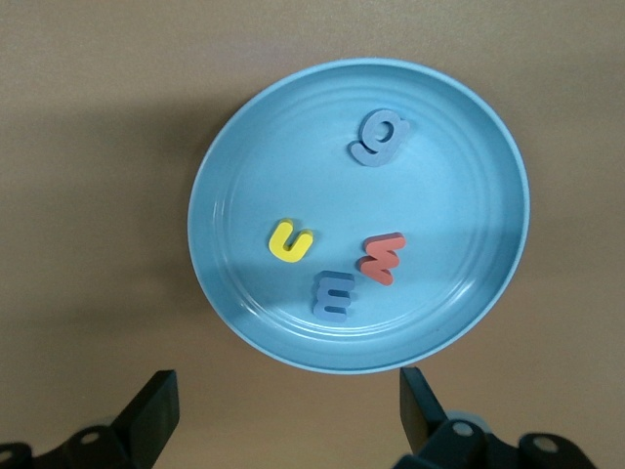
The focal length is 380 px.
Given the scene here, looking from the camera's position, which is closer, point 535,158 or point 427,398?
point 427,398

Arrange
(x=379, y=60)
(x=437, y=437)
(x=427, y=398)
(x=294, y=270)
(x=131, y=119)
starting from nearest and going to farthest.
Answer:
1. (x=437, y=437)
2. (x=427, y=398)
3. (x=379, y=60)
4. (x=131, y=119)
5. (x=294, y=270)

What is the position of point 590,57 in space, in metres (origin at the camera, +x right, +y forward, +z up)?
(0.152, 0.207, 0.099)

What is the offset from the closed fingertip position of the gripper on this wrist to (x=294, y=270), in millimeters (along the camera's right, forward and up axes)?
(-2, 86, 37)

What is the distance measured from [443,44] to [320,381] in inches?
9.65

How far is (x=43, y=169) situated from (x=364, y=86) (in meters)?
0.192

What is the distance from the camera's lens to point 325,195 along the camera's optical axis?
23.0 cm

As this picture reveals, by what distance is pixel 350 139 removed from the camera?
0.216m

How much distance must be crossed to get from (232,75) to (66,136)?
0.102 meters

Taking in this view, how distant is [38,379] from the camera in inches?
11.22

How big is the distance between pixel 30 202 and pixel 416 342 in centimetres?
26.3

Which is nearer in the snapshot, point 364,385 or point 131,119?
point 131,119

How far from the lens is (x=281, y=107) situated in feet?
0.660

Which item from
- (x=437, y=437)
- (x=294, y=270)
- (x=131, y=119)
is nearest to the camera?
(x=437, y=437)

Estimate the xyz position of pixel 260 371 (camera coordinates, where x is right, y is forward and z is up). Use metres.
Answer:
(-0.042, 0.289, -0.104)

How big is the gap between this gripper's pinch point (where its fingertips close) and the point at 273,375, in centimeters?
13.8

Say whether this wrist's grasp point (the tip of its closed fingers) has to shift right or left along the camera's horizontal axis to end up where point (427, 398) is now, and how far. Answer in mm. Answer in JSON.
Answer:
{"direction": "right", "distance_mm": 48}

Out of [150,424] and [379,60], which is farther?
[379,60]

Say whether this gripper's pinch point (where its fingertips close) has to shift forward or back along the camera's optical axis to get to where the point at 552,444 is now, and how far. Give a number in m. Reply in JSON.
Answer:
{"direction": "back", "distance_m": 0.070}

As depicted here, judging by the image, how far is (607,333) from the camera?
0.934 ft

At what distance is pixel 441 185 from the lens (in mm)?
229

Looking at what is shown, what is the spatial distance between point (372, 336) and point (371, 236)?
7.5cm

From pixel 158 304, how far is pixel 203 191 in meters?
0.102

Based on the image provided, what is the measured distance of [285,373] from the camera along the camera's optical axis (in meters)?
0.291

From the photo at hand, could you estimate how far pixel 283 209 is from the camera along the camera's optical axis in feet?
0.761

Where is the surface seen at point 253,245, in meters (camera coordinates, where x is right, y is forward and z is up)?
(-0.039, 0.241, -0.006)

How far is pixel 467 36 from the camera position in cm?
20.1
